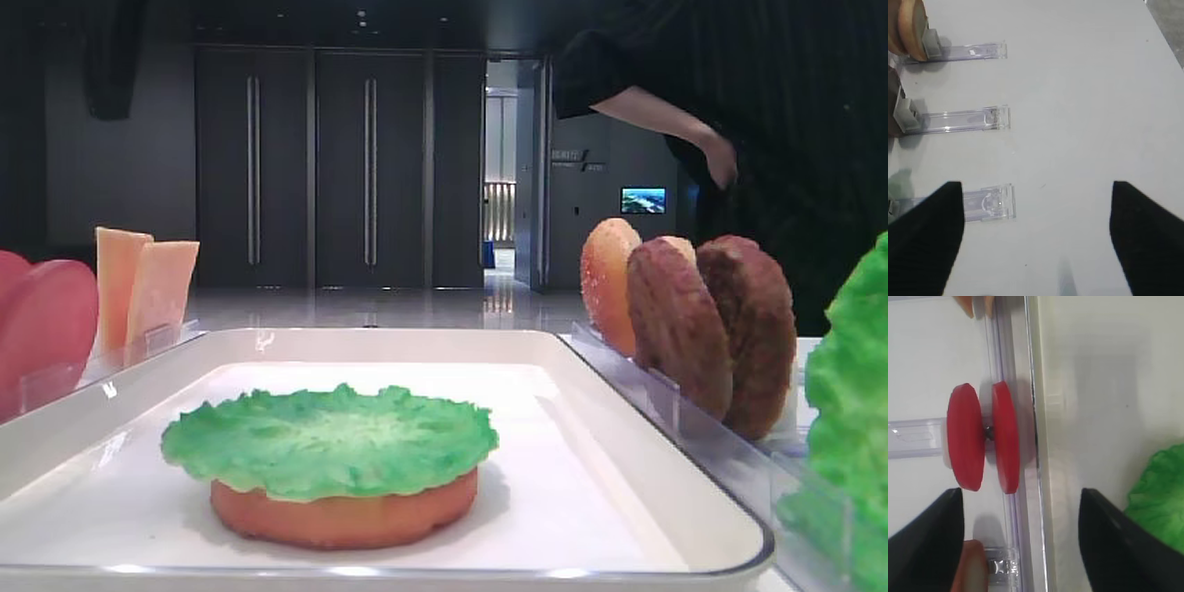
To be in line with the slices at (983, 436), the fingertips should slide 3.0 cm left.
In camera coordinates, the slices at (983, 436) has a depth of 25.7 cm.
